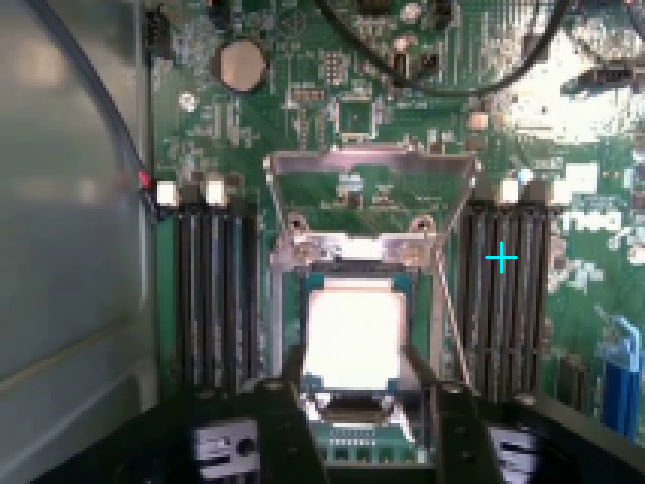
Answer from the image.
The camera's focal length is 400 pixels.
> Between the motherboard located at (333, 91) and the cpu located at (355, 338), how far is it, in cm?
approx. 10.8 centimeters
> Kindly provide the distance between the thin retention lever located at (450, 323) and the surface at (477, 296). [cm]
approx. 1.6 centimeters
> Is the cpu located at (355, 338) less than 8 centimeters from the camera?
no
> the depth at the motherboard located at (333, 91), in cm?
approx. 17.1 centimeters
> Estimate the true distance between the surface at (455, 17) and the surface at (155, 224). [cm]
approx. 15.6 centimeters
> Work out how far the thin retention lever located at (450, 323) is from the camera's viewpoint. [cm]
approx. 17.6 centimeters
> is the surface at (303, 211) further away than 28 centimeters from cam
no
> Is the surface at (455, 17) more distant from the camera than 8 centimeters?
yes
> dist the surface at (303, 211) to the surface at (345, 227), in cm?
approx. 2.0 centimeters
